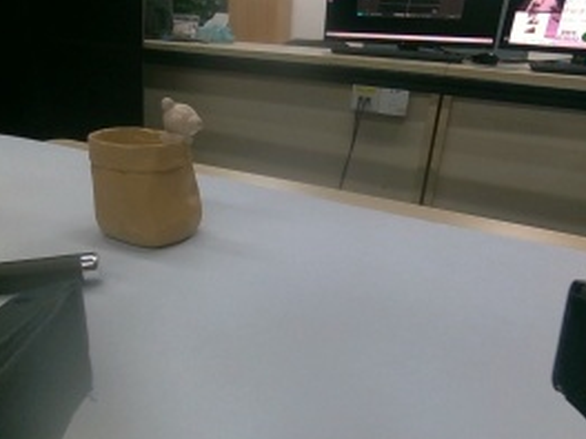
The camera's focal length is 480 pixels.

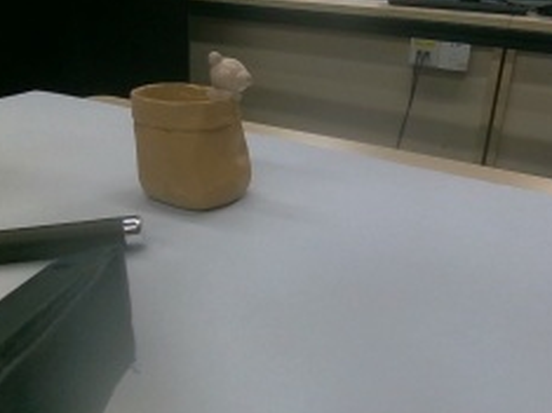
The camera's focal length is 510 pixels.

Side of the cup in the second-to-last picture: left.
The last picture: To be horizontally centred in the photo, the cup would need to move right.
